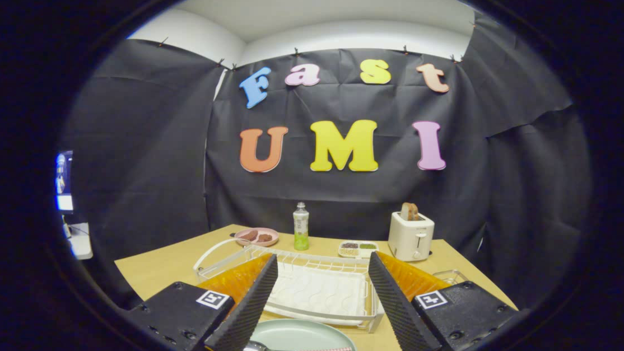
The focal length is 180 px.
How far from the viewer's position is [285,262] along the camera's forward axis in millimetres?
489

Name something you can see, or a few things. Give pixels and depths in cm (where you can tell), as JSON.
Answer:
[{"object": "white wire dish rack", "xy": [321, 293]}, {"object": "clear container", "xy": [450, 275]}, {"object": "small divided tray", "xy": [358, 249], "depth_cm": 62.6}, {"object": "green drink bottle", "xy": [301, 227], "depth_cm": 63.6}, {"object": "white toaster", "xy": [410, 236], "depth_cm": 48.5}]

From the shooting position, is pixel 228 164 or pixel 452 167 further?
pixel 228 164

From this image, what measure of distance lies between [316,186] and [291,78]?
743 millimetres

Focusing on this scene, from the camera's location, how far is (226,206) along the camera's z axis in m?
0.96

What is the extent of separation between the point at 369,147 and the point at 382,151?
0.211 ft

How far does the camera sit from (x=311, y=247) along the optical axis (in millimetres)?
661

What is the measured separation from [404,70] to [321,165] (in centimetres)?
82.3

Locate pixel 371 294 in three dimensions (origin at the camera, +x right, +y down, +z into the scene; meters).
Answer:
(0.133, 0.321, 0.316)

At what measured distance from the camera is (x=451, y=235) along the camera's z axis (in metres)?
0.67

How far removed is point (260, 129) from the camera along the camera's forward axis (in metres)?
0.94

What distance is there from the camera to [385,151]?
789 mm

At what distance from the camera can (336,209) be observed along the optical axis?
2.690 feet

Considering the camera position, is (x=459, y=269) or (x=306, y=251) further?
(x=306, y=251)

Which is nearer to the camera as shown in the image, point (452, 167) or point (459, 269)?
point (459, 269)

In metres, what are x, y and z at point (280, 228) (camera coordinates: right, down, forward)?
(-0.161, 0.306, 0.870)

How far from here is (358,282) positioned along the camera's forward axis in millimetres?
374

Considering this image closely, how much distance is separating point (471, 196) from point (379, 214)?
539 millimetres
